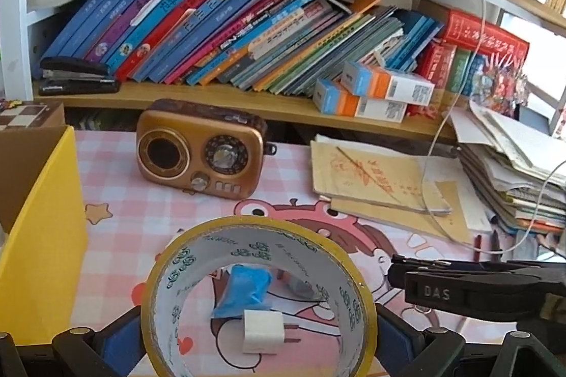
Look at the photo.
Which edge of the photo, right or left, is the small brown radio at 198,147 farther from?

right

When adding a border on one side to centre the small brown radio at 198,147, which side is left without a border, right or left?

right

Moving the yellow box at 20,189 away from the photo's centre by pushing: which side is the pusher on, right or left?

right

